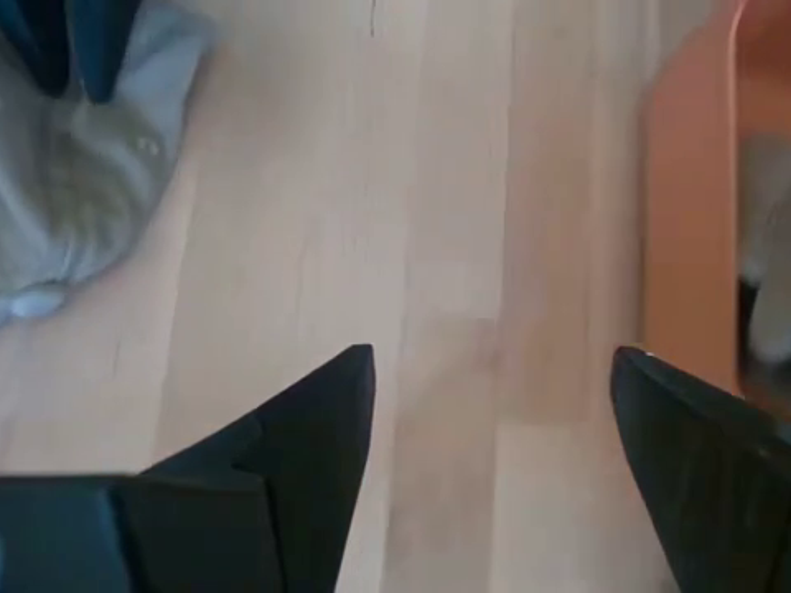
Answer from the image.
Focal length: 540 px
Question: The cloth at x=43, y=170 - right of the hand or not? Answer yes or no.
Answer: no

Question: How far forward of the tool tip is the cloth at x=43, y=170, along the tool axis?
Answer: about 11.2 centimeters

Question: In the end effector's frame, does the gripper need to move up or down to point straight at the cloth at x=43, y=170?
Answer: up

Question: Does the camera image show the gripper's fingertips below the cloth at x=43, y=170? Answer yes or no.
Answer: yes

